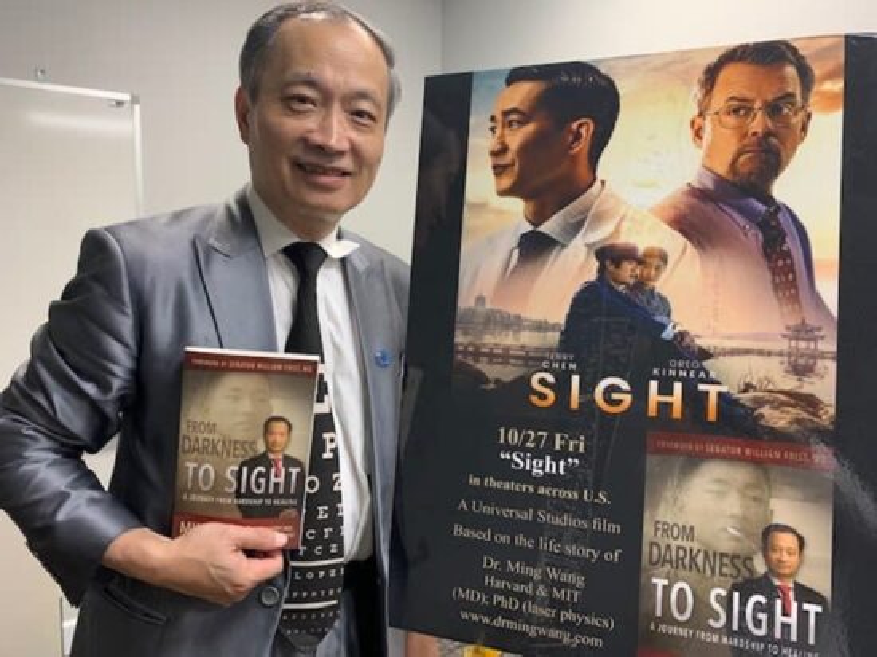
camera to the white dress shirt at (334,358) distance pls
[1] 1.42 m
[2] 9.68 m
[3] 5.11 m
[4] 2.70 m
[1] 1.42 m
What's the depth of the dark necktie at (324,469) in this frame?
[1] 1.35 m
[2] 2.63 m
[1] 1.35 m
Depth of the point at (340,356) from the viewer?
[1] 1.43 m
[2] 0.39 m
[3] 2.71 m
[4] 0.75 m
[1] 1.43 m
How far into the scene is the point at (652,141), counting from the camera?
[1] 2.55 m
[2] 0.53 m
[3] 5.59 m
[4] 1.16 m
[4] 1.16 m
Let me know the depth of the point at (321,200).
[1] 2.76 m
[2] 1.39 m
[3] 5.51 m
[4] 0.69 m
[2] 1.39 m
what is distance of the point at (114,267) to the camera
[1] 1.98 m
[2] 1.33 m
[2] 1.33 m
